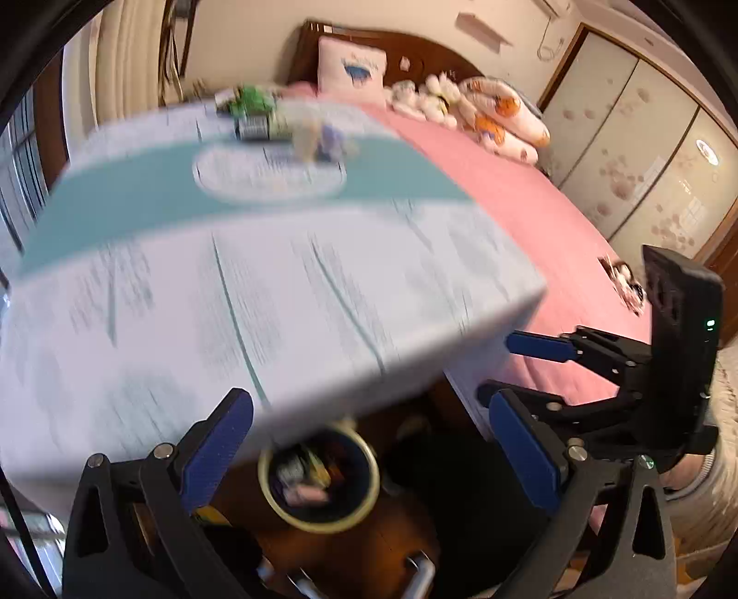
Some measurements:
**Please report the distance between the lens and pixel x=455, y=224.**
Depth: 14 inches.

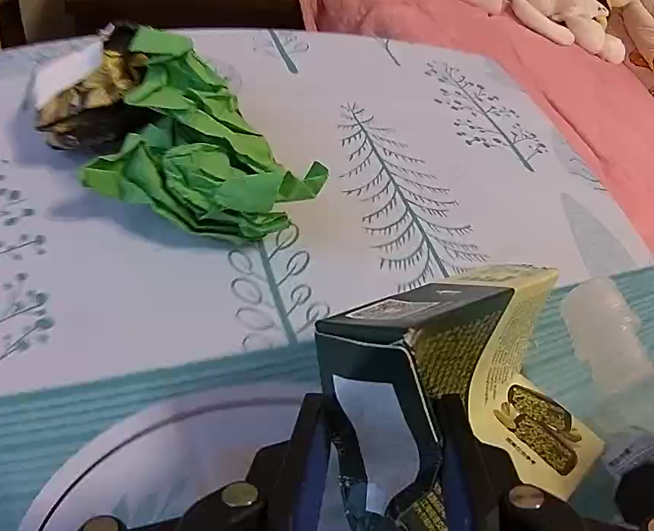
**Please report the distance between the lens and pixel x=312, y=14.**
Depth: 30 inches.

